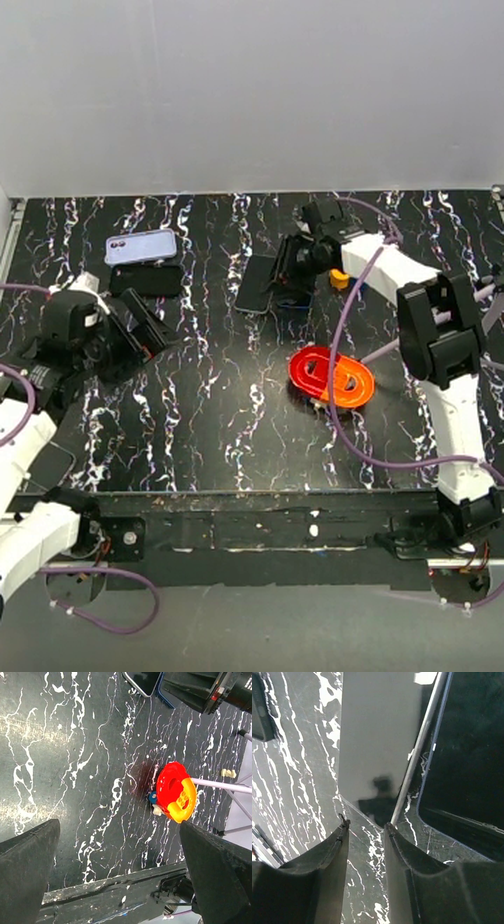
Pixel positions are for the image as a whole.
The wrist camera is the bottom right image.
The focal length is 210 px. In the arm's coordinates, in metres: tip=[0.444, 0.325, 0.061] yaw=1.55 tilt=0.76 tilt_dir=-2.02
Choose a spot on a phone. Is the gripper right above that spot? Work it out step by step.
Phone: at (376, 735)
Where the gripper would land: (395, 805)
Error right in the picture ≈ -0.022 m
Error up in the picture ≈ 0.055 m
Picture right, in the arm's axes = (cos(yaw), sin(yaw)) = (cos(1.55), sin(1.55)) = (0.021, 1.000)
Picture up, in the arm's axes = (-sin(yaw), cos(yaw)) = (-1.000, 0.021)
Move = error right × picture right + error up × picture up = -0.022 × (0.021, 1.000) + 0.055 × (-1.000, 0.021) = (-0.055, -0.021) m
Goal = tip + move = (0.444, 0.325) + (-0.055, -0.021) = (0.389, 0.304) m
Length of the move = √((-0.055)² + (-0.021)²) = 0.059 m
Lined up (within 0.02 m)? 0.059 ≥ 0.02, so no
